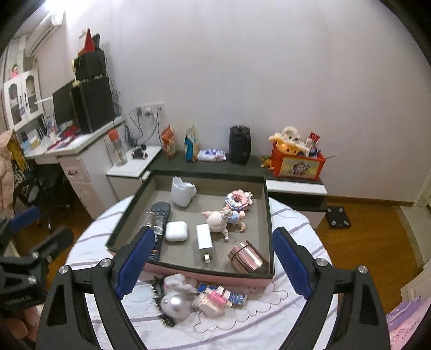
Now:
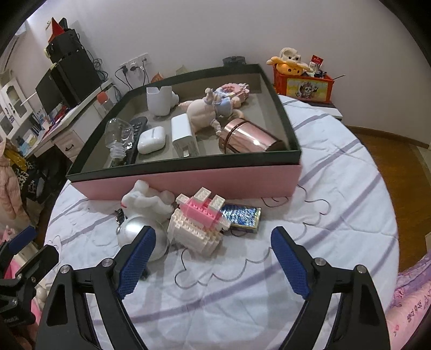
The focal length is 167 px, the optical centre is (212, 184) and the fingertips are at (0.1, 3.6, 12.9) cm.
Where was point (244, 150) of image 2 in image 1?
[243, 264]
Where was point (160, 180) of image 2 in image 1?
[190, 274]
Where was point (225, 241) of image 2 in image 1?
[225, 310]
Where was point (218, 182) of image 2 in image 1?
[225, 281]
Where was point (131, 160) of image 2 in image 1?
[160, 244]
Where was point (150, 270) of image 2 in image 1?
[177, 322]
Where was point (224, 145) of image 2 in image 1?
[232, 257]
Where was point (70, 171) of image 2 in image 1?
[108, 242]
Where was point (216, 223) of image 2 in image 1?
[225, 304]
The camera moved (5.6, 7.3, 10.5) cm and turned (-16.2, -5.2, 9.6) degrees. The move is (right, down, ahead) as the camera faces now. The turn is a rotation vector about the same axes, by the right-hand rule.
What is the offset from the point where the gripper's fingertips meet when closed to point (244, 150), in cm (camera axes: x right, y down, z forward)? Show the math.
Match in image 1: (243, 264)
Lens distortion: too large to triangulate
Estimated depth ≈ 14.0 cm
Right of the camera ≈ 2.8 cm
Down from the camera ≈ -3.0 cm
Offset = (right, down, depth) − fingertips = (2.8, -3.0, 14.0) − (0.1, 3.6, 12.9) = (2.7, -6.6, 1.1) cm
If I closed now, would that point be between the fingertips? no
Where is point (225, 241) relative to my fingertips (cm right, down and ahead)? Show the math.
Match in image 1: (225, 310)
Lens distortion: too large to triangulate
Estimated depth ≈ 14.0 cm
Right of the camera ≈ 1.1 cm
Down from the camera ≈ 5.0 cm
Offset = (right, down, depth) − fingertips = (1.1, 5.0, 14.0) − (0.1, 3.6, 12.9) = (1.0, 1.4, 1.1) cm
If I closed now, would that point be between the fingertips? maybe
